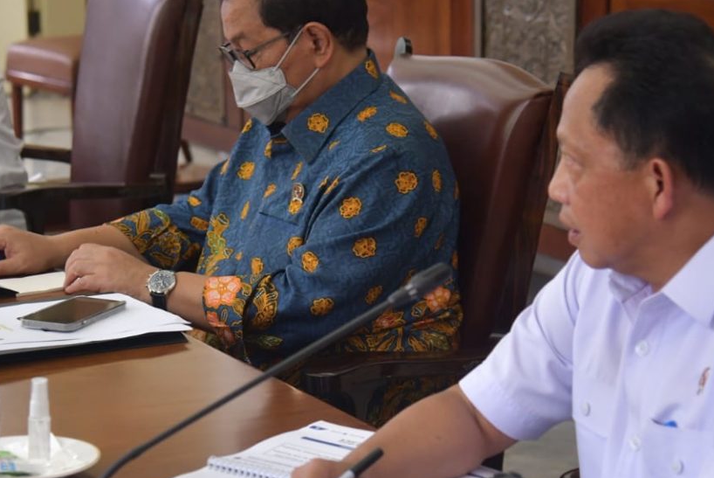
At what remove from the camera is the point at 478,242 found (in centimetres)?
215

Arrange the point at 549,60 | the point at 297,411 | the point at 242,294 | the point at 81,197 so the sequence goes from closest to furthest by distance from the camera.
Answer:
the point at 297,411
the point at 242,294
the point at 81,197
the point at 549,60

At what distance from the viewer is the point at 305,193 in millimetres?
2180

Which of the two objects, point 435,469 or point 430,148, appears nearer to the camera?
point 435,469

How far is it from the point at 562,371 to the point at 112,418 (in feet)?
1.51

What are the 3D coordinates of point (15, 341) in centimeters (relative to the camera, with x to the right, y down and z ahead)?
(-40, 12, 182)

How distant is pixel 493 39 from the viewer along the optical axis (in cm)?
391

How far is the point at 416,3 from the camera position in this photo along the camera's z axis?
4.19 meters

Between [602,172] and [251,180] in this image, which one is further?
[251,180]

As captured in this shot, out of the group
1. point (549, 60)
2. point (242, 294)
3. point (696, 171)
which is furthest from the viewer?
point (549, 60)

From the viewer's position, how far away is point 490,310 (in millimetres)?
2164

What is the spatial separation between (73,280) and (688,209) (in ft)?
3.31

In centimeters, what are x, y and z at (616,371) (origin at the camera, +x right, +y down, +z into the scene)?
(24, 12, 150)

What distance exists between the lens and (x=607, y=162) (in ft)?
4.55

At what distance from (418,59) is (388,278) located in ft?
1.31

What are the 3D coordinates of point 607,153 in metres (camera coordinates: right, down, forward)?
(0.22, -0.07, 1.39)

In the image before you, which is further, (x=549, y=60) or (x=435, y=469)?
(x=549, y=60)

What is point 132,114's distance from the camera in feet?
9.86

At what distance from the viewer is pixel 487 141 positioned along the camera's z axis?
85.1 inches

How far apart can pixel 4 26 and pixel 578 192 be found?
5.80 m

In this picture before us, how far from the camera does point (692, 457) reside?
55.4 inches

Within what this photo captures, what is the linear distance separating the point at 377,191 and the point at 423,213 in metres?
0.07

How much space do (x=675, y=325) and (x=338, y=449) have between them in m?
0.34
